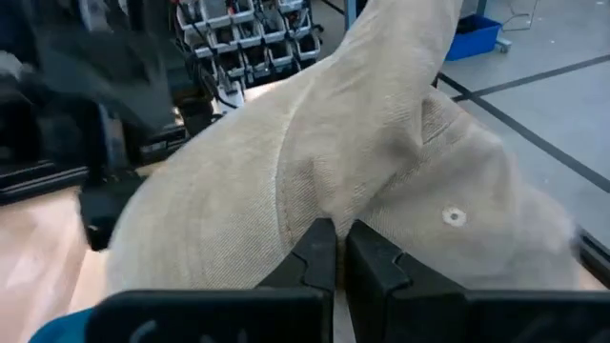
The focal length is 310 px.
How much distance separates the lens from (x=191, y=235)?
0.124 meters

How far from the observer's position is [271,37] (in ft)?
6.355

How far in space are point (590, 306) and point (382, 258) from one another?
0.129ft

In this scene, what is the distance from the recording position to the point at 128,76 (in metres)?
0.163

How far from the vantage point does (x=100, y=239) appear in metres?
0.215

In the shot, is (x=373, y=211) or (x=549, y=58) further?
(x=549, y=58)

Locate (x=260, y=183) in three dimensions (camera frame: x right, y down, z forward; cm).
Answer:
(-1.8, 0.4, 12.2)

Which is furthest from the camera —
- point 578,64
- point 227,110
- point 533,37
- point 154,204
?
point 533,37

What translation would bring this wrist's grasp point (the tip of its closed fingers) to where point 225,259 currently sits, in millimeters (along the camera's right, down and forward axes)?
(-40, 13, 4)

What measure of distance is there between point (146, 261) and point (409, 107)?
119 mm

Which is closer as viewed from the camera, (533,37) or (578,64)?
(578,64)

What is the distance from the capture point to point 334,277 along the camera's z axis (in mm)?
66

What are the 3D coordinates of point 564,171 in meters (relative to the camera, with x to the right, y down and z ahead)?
(1.226, -0.012, 1.453)

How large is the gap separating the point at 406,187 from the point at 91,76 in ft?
0.518

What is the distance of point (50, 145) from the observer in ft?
0.627

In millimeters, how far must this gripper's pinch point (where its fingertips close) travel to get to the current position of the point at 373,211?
15

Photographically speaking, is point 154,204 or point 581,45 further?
point 581,45

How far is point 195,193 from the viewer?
0.135 m

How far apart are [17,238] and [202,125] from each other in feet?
1.017

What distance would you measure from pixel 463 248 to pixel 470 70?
2560mm

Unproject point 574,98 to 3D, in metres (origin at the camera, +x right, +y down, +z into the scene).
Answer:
(1.620, -0.454, 1.851)

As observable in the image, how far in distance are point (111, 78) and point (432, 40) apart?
6.08 inches

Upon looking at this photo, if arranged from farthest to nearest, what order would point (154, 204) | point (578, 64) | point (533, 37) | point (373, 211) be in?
point (533, 37) → point (578, 64) → point (154, 204) → point (373, 211)

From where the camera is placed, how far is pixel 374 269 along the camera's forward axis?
6.6cm

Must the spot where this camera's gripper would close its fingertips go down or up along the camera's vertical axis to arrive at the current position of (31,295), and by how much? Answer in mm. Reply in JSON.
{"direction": "down", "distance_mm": 128}

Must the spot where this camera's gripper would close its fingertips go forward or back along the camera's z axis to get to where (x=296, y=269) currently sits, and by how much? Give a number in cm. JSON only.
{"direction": "back", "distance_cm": 4.3}

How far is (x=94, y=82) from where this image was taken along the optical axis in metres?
0.151
